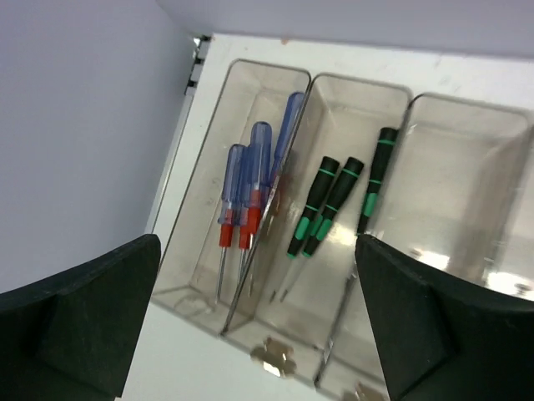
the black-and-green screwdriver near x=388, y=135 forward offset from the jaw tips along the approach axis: 13.3 centimetres
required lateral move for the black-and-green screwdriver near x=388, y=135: right
